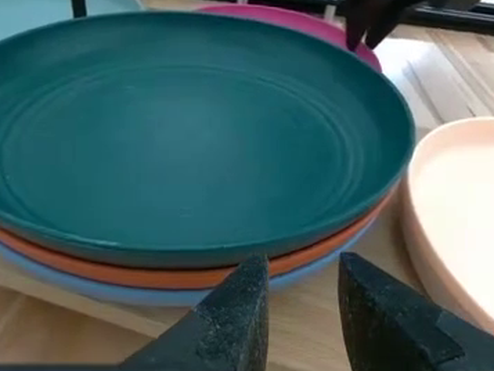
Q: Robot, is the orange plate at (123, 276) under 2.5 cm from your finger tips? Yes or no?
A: No.
